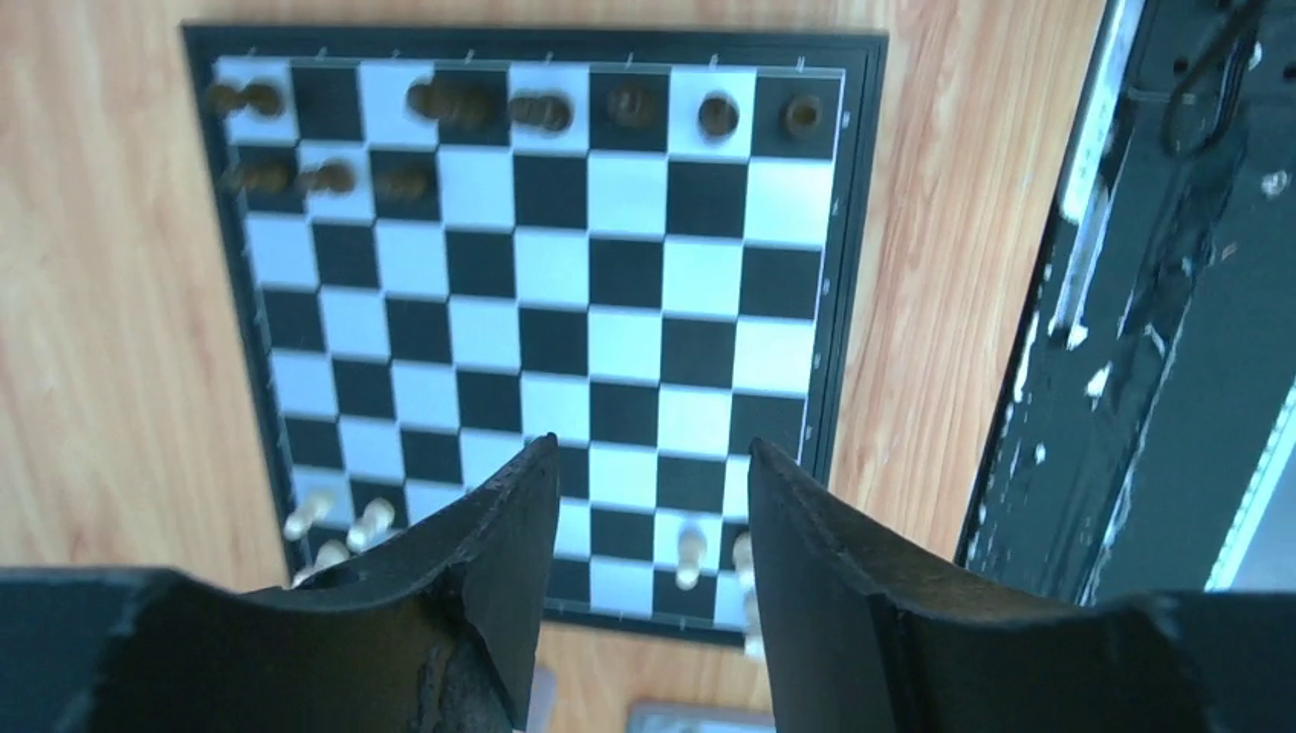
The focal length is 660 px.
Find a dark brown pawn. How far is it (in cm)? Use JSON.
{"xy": [330, 179], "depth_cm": 30.4}
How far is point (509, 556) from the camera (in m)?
0.09
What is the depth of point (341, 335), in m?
0.34
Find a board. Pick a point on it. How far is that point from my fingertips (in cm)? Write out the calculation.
Where the fingertips would meet: at (653, 450), depth ≈ 14.9 cm
Board: at (515, 278), depth ≈ 31.8 cm
Forward = object depth - fingertip depth = 31.8 - 14.9 = 16.9 cm
Right of the fingertips ≈ -6.8 cm
Down from the fingertips ≈ -6.3 cm
Straight-line distance = √(forward² + right² + down²) = √(16.9² + (-6.8)² + (-6.3)²) = 19.3 cm
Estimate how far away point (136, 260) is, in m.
0.37
